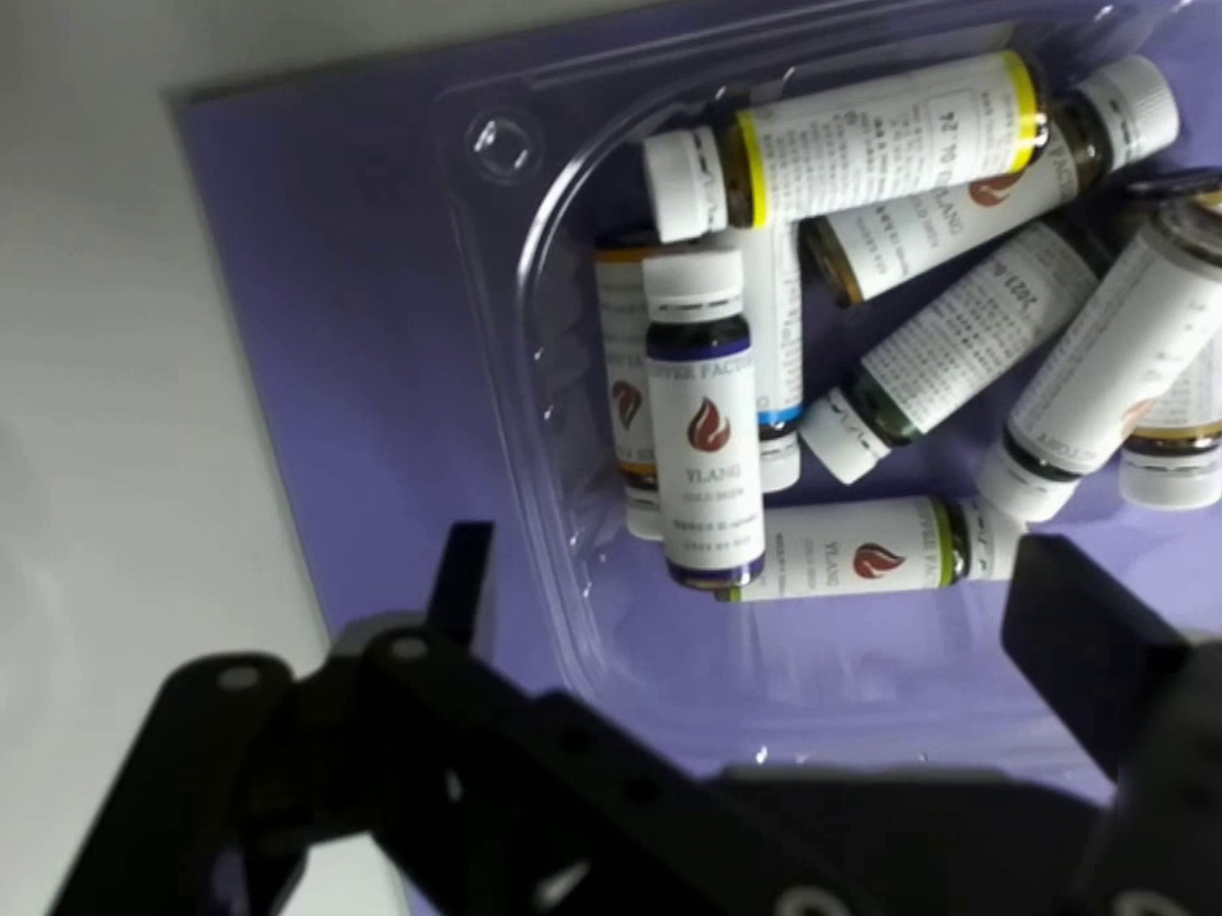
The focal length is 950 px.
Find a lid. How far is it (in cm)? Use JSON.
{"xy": [681, 152], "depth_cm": 19.1}
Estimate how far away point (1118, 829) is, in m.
0.078
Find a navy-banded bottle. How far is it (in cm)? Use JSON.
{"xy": [698, 345], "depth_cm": 20.6}
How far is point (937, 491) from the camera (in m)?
0.250
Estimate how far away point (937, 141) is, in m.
0.185
